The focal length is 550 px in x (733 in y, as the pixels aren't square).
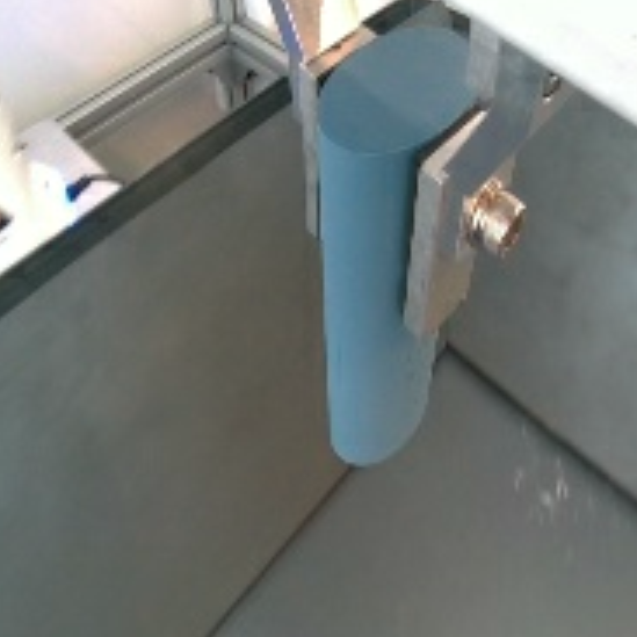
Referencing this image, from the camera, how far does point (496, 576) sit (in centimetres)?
39.3

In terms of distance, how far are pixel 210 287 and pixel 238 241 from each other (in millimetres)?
33

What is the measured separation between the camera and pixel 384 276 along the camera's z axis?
0.136 meters

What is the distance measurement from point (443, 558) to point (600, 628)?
0.115m

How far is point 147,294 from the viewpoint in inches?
14.70

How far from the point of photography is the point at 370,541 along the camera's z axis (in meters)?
0.415

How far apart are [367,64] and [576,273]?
37.2 centimetres

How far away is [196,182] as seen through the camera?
0.395 meters

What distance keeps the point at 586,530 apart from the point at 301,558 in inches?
8.77

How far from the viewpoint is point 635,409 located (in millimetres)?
410

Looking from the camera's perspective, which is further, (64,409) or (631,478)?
(631,478)

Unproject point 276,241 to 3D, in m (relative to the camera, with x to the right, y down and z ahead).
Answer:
(-0.031, -0.043, 0.421)

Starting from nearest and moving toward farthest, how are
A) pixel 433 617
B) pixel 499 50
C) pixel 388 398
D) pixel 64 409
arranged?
pixel 499 50, pixel 388 398, pixel 64 409, pixel 433 617

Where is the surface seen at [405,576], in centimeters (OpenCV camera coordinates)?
(6.6, 14.5, 39.8)

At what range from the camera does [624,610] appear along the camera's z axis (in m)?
0.371

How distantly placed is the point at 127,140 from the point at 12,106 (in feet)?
0.500

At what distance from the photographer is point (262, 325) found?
41.2 centimetres

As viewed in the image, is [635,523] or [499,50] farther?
[635,523]

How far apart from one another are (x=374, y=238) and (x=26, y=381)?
0.936 ft

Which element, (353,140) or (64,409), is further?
(64,409)

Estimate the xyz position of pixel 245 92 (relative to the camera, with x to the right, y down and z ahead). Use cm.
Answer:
(-12.3, -28.8, 95.4)

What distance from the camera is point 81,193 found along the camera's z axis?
0.581m

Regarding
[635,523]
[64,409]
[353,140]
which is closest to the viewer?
[353,140]
